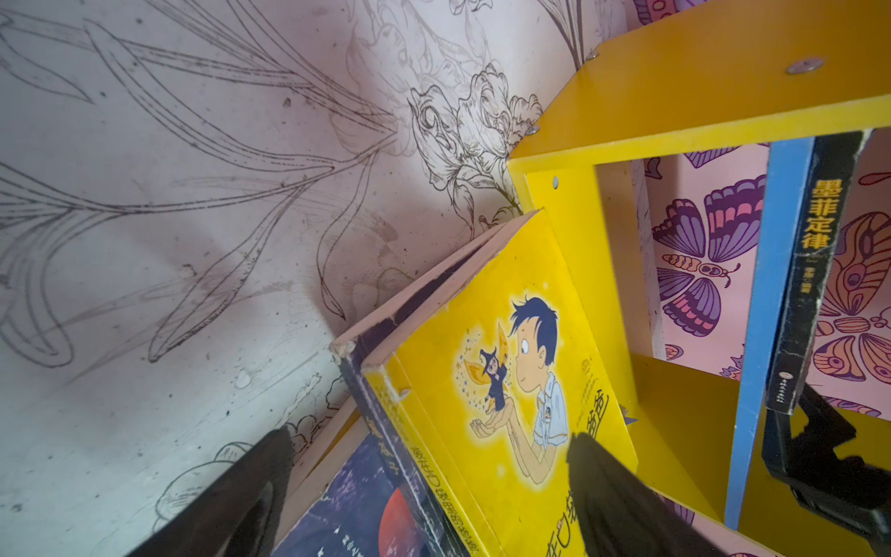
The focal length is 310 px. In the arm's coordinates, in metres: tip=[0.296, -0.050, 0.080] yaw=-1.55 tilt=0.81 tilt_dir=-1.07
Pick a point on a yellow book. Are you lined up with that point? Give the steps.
Yellow book: at (487, 378)
Going straight down, the gripper lands at: (348, 396)
Gap right in the picture ≈ 0.062 m
Gap up in the picture ≈ -0.005 m (measured in the arm's xy plane; from this camera angle, the point appears above the landing spot)
Picture right, in the arm's axes = (cos(yaw), sin(yaw)) = (cos(-1.55), sin(-1.55)) = (0.021, -1.000)
Picture up, in the arm's axes = (-sin(yaw), cos(yaw)) = (1.000, 0.021)
Move = gap right * picture right + gap up * picture up = 0.062 * (0.021, -1.000) + (-0.005) * (1.000, 0.021) = (-0.004, -0.062) m
Goal = tip + move = (0.296, -0.050) + (-0.004, -0.062) = (0.292, -0.112) m
Distance to move = sqrt((-0.004)^2 + (-0.062)^2) = 0.062 m
Lined up (within 0.02 m)? 0.062 >= 0.02, so no
